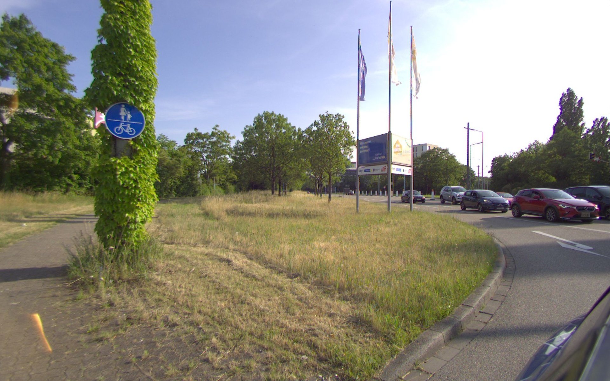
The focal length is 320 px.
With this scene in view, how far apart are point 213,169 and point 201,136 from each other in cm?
636

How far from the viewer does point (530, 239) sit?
9384 millimetres

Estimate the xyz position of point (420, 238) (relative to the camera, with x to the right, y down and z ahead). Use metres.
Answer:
(2.99, 1.24, 7.86)

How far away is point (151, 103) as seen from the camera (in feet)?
18.4

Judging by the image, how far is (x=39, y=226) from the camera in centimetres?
1038

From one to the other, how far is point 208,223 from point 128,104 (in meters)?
6.89

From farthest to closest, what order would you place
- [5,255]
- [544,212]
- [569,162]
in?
[569,162], [544,212], [5,255]

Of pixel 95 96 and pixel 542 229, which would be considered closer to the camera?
pixel 95 96

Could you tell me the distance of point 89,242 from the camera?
17.7 ft

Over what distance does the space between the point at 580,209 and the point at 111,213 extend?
72.6ft

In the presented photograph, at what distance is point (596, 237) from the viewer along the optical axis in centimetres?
947

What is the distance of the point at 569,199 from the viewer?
14135mm

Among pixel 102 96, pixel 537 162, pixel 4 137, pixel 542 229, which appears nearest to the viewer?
pixel 102 96

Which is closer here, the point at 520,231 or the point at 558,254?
the point at 558,254

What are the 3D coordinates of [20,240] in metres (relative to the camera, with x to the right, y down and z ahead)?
(-6.97, 1.28, 7.84)

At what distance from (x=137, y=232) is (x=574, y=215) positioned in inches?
682

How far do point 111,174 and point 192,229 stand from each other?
2428 cm

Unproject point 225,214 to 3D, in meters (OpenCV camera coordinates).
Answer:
(-3.30, 1.16, 13.71)

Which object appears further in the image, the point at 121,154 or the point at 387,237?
the point at 121,154

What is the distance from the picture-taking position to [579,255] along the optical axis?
701 centimetres

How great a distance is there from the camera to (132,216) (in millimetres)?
15018

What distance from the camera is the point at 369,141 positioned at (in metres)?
18.4

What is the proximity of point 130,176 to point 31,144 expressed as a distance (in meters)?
8.59
